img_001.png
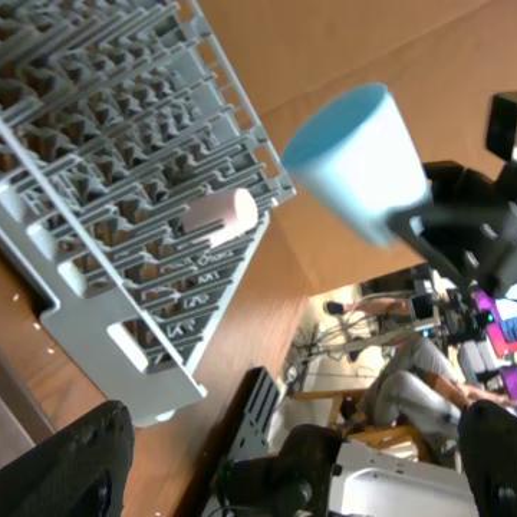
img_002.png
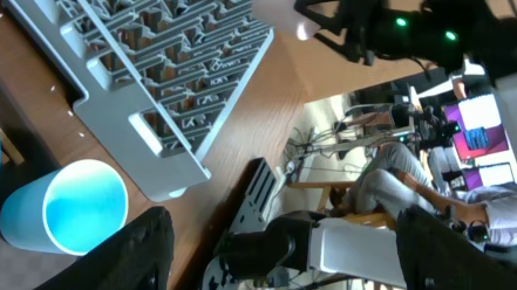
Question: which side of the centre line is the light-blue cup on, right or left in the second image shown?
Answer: Left

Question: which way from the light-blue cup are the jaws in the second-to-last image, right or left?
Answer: Left

